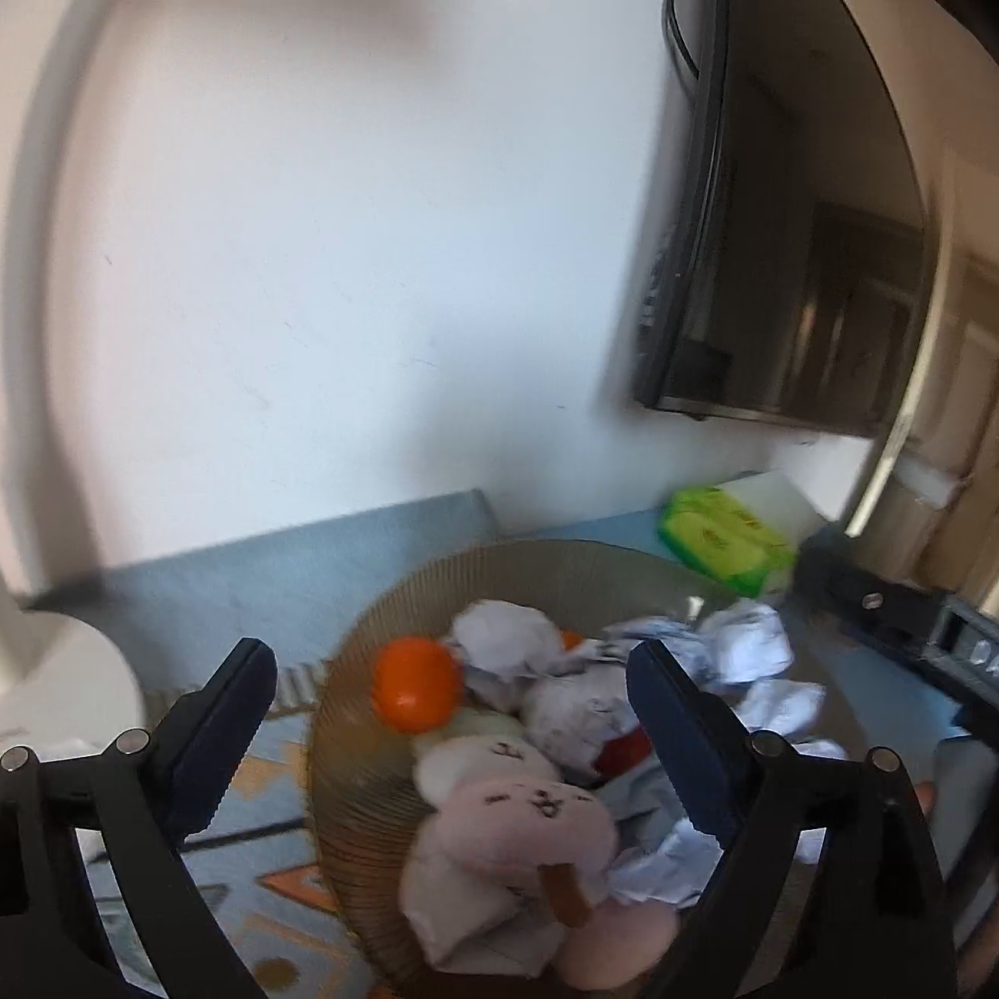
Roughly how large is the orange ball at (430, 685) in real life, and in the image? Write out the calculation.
Physical span ≈ 3.4 cm
Opposite edges: (373, 685), (462, 685)
Span in pixels = 462 - 373 = 89 px
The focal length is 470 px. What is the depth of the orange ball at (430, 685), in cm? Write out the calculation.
Distance from the camera = focal length × physical span / span in pixels = 470 × 3.4 / 89 = 18.0 cm
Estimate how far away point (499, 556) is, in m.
0.247
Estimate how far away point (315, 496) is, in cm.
28.8
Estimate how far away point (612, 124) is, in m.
0.227
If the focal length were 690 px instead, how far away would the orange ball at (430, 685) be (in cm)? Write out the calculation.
Distance from the camera = focal length × physical span / span in pixels = 690 × 3.4 / 89 = 26.4 cm
